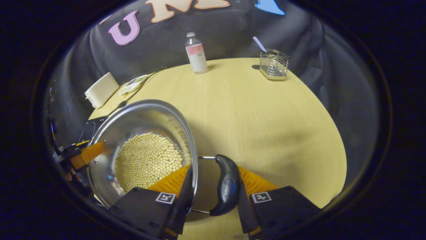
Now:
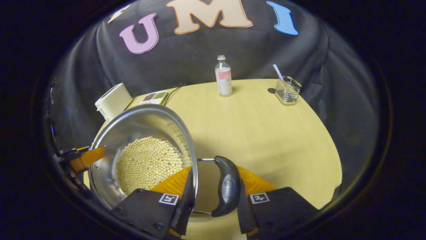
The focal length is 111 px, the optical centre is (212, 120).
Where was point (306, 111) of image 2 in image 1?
[299, 88]
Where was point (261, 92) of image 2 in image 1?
[243, 68]
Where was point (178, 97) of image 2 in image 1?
[156, 80]
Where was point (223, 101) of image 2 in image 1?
[195, 79]
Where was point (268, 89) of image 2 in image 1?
[252, 66]
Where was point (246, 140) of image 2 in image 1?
[206, 118]
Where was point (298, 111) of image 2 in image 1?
[287, 88]
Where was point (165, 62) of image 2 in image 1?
[147, 49]
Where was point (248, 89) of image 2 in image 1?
[228, 66]
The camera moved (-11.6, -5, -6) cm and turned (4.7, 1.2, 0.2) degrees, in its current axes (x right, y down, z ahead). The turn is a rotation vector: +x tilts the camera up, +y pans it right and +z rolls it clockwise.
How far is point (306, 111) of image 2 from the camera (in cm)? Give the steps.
Match in image 1: (299, 88)
Lens distortion: too large to triangulate
Estimated depth ~ 34.0 cm
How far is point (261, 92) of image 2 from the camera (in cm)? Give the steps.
Match in image 1: (243, 68)
Lens distortion: too large to triangulate
Estimated depth ~ 46.2 cm
